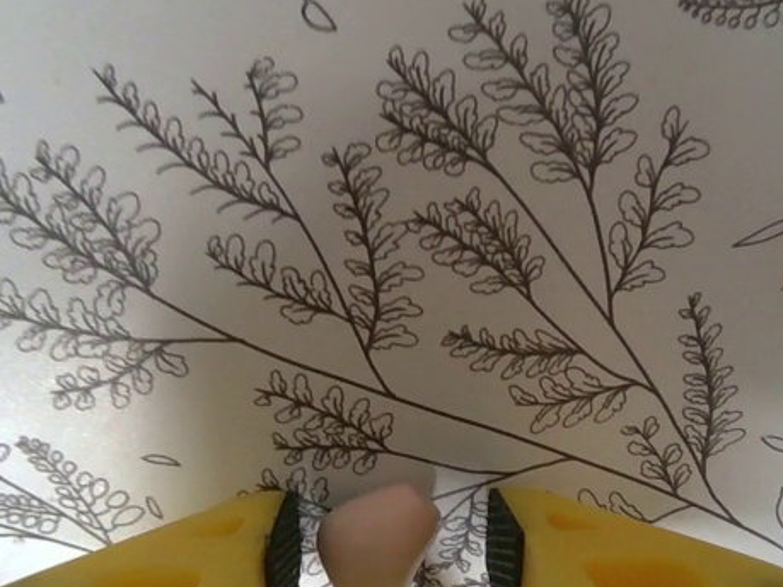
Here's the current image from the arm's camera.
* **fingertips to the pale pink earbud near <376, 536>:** 0.5 centimeters
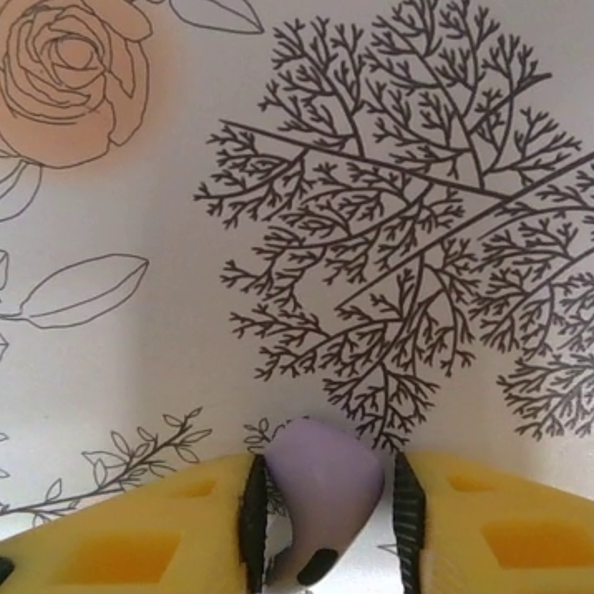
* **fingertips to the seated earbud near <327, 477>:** 0.6 centimeters
